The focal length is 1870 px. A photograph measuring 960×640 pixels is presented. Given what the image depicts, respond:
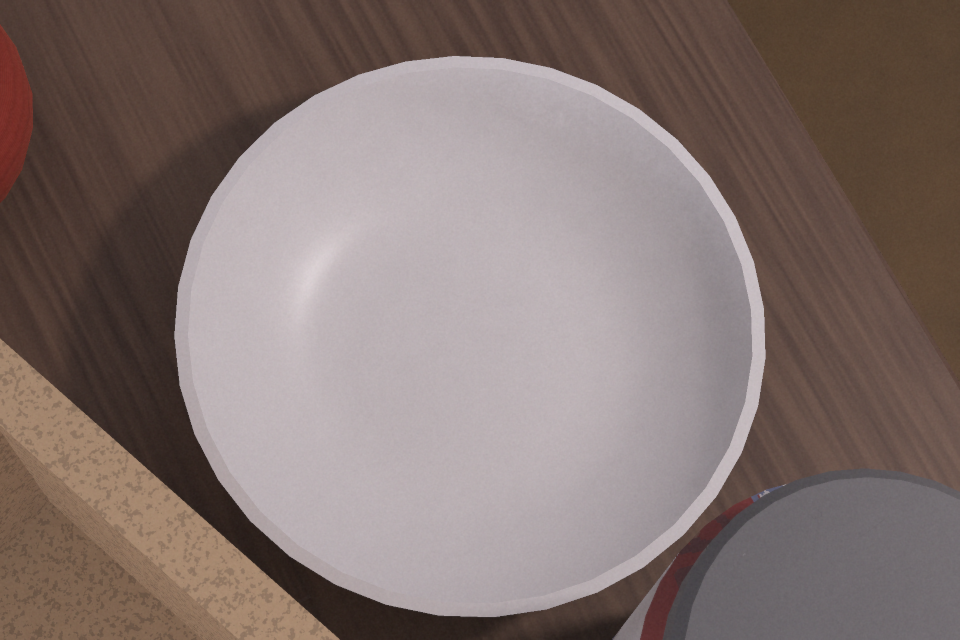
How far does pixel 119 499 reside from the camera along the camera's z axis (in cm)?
35.6

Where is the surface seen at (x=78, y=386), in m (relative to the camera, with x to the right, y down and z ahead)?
(-0.095, 0.016, 0.441)

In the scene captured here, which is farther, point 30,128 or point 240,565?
point 30,128

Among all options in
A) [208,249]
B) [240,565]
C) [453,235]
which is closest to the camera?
[240,565]

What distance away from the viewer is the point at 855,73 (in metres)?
1.164

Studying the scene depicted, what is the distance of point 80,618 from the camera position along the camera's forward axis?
42.0 cm

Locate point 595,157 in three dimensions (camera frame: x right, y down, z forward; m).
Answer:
(0.028, -0.039, 0.449)

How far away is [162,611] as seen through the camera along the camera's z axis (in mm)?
422

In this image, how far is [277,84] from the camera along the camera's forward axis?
1.538 ft

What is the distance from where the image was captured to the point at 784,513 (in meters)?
0.303

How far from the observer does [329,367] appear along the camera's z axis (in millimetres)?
441

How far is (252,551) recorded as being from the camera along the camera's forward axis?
1.412 ft

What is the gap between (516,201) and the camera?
1.495 feet

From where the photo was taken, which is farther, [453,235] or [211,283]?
[453,235]

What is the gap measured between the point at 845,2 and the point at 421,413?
0.811 meters

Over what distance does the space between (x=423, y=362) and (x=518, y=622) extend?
65 millimetres

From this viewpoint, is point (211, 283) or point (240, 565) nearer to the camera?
point (240, 565)

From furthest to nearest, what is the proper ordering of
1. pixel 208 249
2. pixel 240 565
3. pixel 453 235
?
pixel 453 235, pixel 208 249, pixel 240 565

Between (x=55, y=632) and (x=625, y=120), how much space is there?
0.577ft

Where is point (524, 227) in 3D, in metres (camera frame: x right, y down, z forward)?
(0.011, -0.023, 0.456)

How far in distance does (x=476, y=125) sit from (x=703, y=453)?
97 mm

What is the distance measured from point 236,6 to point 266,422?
114 mm

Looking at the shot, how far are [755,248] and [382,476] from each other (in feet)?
0.358
